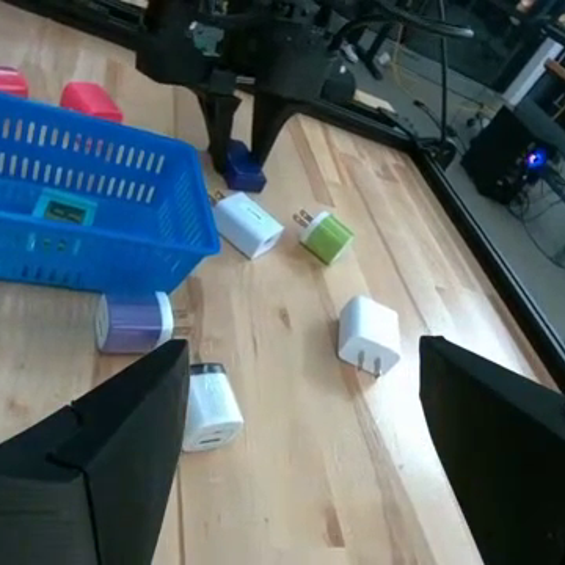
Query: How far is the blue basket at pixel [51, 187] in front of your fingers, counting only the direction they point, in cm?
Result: 24.9
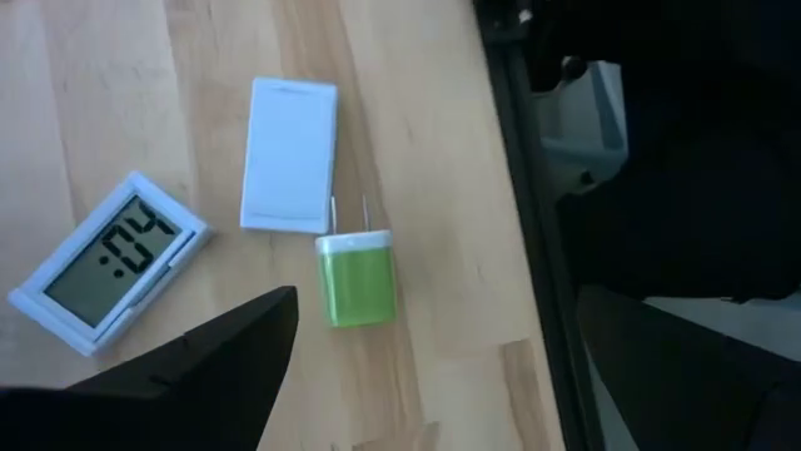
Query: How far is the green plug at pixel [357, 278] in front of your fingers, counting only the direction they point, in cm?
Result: 3.6
